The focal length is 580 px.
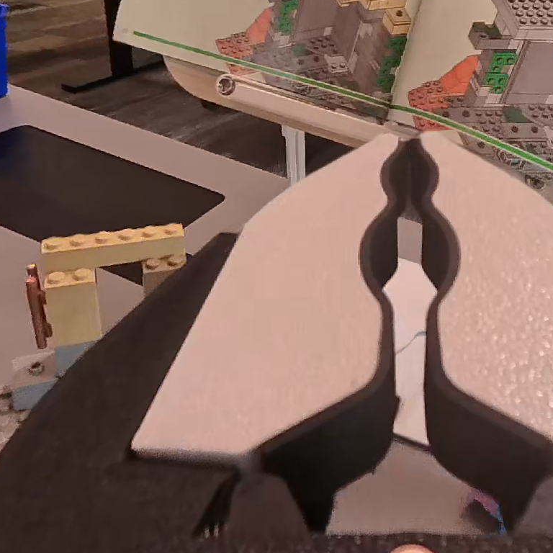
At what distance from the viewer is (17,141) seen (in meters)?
0.642

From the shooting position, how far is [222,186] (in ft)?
1.932

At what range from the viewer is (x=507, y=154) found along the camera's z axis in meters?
0.258

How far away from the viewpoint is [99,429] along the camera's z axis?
3.00 inches

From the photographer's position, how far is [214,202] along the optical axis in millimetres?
564

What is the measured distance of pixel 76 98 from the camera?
2.443 meters
